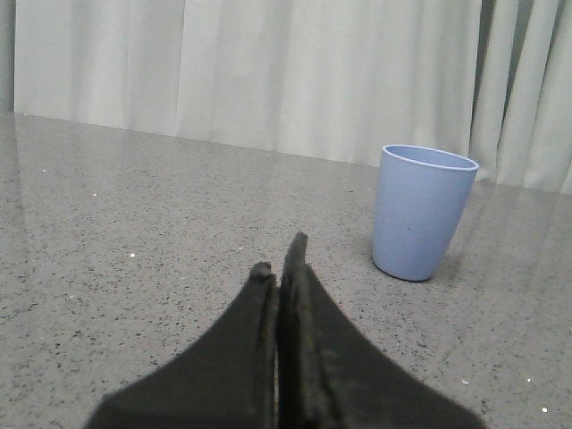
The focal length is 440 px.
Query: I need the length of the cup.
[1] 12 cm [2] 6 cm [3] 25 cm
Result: 1
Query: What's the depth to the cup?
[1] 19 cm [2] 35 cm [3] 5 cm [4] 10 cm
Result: 2
